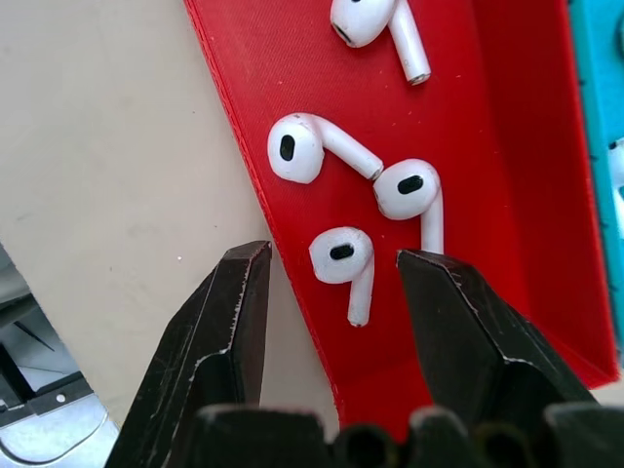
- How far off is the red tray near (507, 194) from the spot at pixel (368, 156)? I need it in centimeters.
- Close to 4.5 cm.
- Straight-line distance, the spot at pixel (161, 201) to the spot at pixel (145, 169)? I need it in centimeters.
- About 1.0 cm apart.
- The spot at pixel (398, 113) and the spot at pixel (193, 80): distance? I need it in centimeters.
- It's about 5.7 cm.
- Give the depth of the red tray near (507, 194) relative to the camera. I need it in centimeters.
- That's 11.5 cm.
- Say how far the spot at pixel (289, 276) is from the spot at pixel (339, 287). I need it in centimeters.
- Straight line: 1.6 cm.
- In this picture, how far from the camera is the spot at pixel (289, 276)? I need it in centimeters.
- I'd estimate 11.8 cm.
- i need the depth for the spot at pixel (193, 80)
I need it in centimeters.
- Roughly 10.3 cm from the viewpoint.
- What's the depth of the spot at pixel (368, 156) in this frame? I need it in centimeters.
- It's about 10.7 cm away.
